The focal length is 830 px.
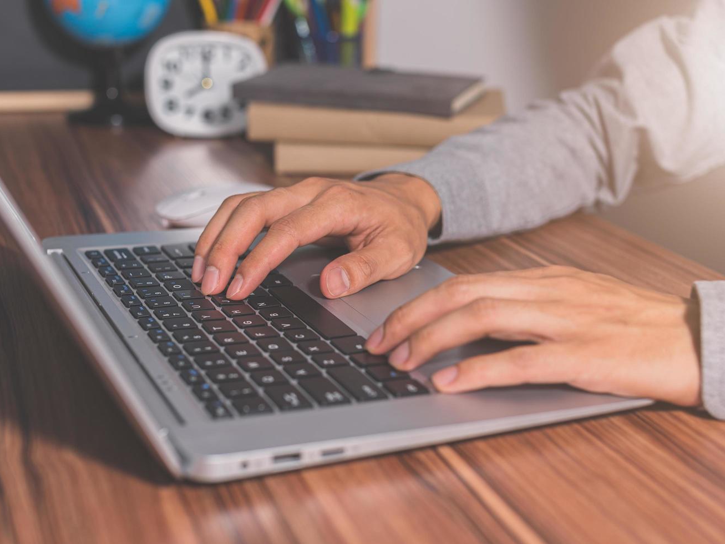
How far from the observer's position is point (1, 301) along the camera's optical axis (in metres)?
0.66

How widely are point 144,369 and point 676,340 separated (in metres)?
0.34

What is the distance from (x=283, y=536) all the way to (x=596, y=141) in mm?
731

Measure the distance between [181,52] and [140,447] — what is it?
40.2 inches

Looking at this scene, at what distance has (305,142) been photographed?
1.13 metres

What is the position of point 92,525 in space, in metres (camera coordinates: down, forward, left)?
(0.12, 0.40, 0.13)

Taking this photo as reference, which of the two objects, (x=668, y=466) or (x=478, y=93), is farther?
(x=478, y=93)

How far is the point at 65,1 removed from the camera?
1.34 m

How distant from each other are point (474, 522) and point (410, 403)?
0.28 feet

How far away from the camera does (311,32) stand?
1.59 metres

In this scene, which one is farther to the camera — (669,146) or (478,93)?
(478,93)

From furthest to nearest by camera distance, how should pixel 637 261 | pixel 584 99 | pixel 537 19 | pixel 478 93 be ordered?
pixel 537 19, pixel 478 93, pixel 584 99, pixel 637 261

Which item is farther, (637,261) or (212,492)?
(637,261)

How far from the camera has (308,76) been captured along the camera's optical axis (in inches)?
47.9

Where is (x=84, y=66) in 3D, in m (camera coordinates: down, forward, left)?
(-0.39, 1.56, 0.52)

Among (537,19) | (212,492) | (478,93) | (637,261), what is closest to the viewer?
(212,492)

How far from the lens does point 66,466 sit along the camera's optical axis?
1.45ft

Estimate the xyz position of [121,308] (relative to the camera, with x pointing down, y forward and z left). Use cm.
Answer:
(3, 59, 17)

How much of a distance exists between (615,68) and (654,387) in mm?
623

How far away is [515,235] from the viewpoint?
92 centimetres

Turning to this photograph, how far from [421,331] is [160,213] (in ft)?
1.45

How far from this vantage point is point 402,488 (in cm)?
44

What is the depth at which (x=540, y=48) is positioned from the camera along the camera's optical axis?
1.86 meters
